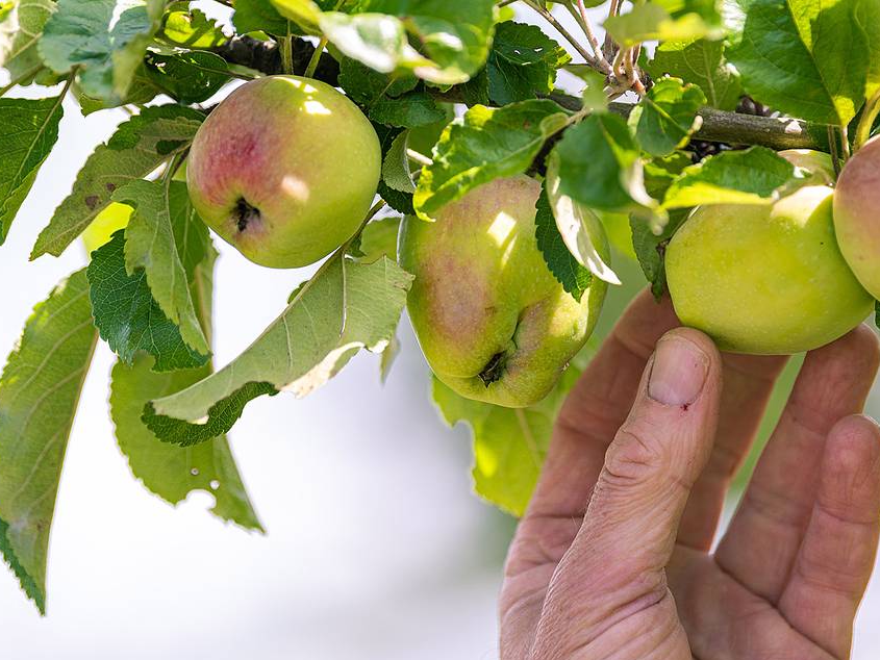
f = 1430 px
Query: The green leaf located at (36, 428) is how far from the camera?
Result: Approximately 38.5cm.
